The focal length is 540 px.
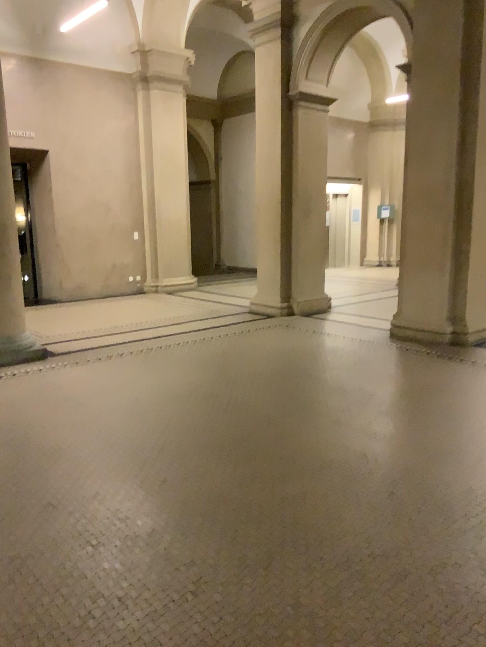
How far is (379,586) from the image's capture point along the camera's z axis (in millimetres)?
2105

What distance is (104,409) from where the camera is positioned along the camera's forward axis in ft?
13.3

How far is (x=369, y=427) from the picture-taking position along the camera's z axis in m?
3.65

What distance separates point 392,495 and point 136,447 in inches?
61.8

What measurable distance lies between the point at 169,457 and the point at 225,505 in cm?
66

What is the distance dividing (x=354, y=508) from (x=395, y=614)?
0.70 meters

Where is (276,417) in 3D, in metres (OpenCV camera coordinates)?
(0.24, 0.73, 3.88)

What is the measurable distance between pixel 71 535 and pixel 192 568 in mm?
615

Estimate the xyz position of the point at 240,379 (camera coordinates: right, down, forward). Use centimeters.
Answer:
(-1, 55, 476)

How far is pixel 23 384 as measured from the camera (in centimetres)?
463

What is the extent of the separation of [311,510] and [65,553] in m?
1.15

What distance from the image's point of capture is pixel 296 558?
2.28 meters

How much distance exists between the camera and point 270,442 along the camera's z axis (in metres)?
3.45

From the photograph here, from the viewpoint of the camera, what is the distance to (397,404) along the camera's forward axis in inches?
160

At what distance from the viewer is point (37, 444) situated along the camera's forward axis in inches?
135

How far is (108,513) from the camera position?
2.63 metres

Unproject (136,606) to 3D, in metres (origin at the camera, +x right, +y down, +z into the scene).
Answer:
(-0.39, 1.09, 2.02)
